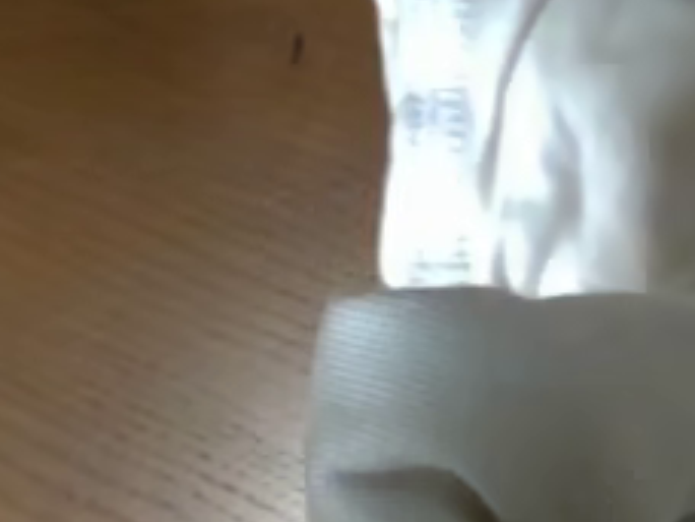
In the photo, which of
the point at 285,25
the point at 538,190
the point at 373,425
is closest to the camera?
the point at 373,425

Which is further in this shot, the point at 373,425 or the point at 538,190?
the point at 538,190

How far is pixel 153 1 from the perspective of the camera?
0.212 meters

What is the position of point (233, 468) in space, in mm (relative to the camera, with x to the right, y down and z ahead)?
(-24, 45, 213)

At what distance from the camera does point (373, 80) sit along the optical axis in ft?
0.647

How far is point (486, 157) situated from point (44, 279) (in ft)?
0.357

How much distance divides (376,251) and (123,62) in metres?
0.068

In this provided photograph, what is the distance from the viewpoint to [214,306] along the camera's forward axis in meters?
0.212

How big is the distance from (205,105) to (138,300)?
0.146 feet

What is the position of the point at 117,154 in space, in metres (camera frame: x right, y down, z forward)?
(-0.048, -0.022, 0.218)

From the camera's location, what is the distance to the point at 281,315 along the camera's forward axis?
0.680 feet

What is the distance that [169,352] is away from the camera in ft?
0.712

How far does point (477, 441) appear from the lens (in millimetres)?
82

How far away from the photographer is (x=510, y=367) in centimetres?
8.4

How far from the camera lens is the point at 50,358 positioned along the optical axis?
227mm

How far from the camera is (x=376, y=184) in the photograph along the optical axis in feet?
0.650

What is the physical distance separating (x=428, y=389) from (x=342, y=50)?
0.128 metres

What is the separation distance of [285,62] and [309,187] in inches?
1.00

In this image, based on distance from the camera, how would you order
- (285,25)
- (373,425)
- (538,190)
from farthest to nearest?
(285,25)
(538,190)
(373,425)

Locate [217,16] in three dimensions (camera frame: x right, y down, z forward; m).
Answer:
(-0.026, -0.049, 0.208)

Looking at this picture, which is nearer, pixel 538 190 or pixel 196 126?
pixel 538 190

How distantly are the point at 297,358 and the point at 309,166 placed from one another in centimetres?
3.9
